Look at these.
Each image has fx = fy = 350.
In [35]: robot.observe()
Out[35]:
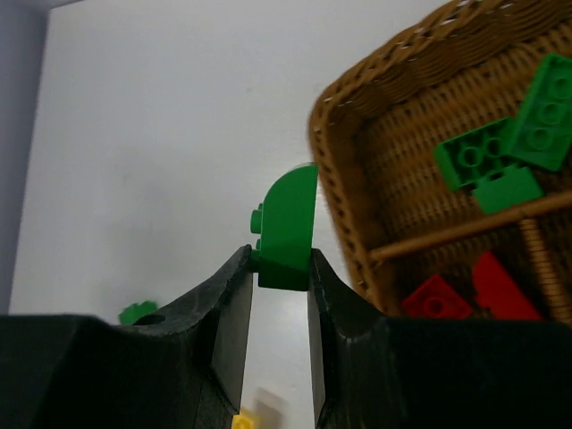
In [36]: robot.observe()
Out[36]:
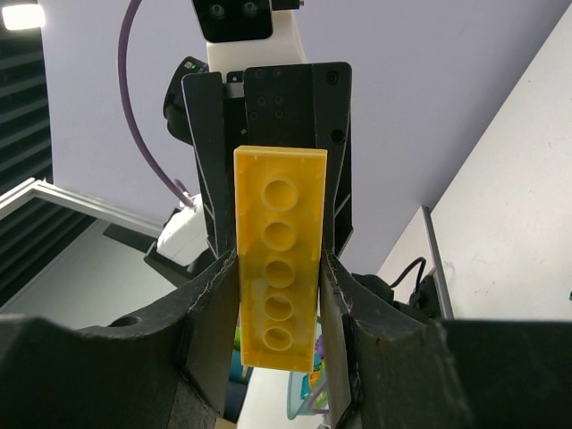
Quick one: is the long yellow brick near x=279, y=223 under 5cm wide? Yes.
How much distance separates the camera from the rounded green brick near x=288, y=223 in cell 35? Approximately 13.5cm.
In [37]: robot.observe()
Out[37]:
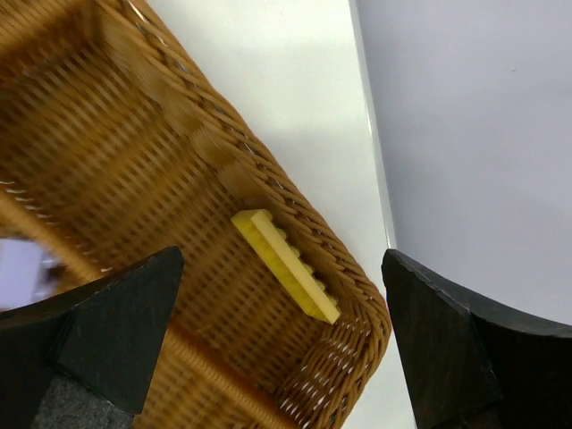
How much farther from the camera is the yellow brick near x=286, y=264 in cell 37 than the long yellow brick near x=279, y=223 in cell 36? 9.7cm.
